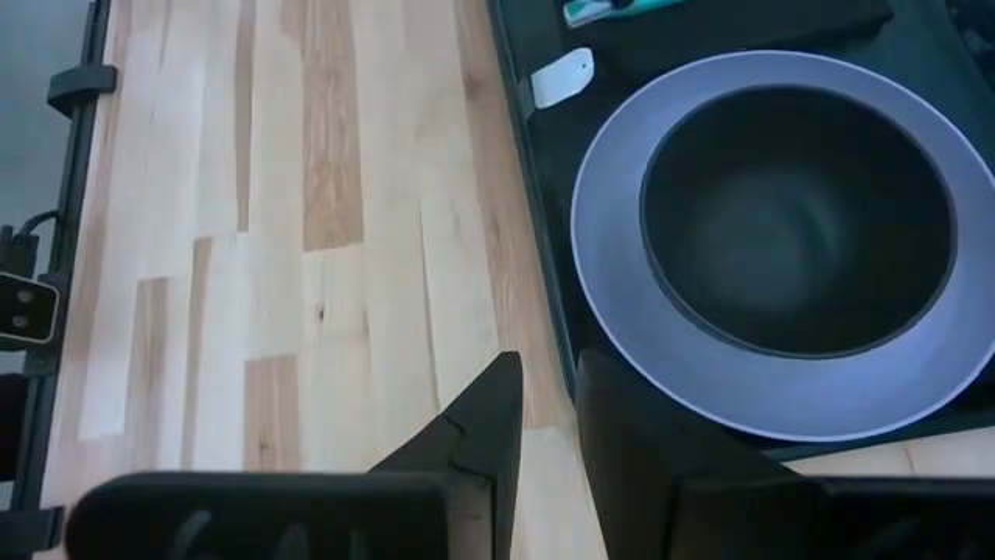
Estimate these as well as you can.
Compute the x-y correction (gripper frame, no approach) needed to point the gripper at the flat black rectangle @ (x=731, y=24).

Right 16.6 cm, up 10.7 cm

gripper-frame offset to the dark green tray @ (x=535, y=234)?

Right 1.3 cm, down 3.3 cm, forward 23.4 cm

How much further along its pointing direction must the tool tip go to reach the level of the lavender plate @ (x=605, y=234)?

22.9 cm

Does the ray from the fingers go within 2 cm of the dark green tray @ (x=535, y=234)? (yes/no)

No

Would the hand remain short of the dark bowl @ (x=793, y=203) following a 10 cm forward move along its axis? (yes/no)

Yes

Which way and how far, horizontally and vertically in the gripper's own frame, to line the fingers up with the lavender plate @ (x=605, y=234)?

Right 5.9 cm, down 3.1 cm

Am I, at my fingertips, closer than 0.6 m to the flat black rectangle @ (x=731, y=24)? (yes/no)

Yes

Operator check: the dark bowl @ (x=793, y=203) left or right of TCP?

Right

